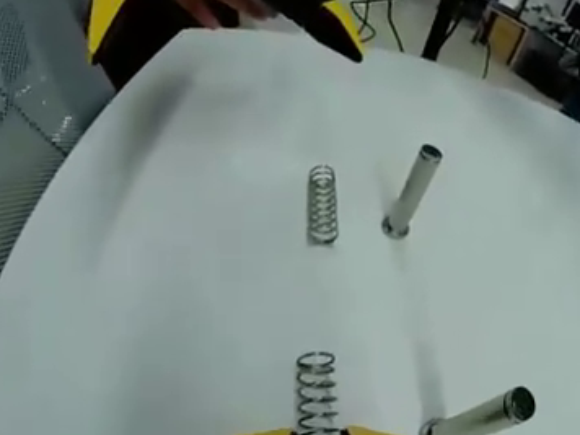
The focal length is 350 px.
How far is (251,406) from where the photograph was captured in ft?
0.389

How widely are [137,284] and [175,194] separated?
0.063 meters

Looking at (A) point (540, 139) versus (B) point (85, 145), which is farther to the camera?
(A) point (540, 139)

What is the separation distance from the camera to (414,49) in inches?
105.63

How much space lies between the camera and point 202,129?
0.248 meters

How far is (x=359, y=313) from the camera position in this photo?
154mm

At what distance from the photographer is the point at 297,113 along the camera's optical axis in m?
0.279

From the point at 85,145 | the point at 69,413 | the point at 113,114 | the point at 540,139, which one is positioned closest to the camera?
the point at 69,413

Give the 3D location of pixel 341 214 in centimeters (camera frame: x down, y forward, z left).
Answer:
(-0.2, 20.0, -3.0)

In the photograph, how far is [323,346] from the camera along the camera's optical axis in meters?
0.140

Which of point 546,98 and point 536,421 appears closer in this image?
point 536,421

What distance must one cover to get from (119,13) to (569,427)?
0.987 ft

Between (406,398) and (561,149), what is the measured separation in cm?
44.0

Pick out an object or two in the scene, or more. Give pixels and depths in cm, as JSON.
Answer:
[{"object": "held spring", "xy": [316, 411], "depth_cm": 11.9}]

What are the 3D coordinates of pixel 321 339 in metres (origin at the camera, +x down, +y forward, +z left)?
(0.053, 0.142, -0.014)

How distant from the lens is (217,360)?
0.428ft

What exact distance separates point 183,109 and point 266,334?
0.672 feet

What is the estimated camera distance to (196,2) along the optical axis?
0.227 m
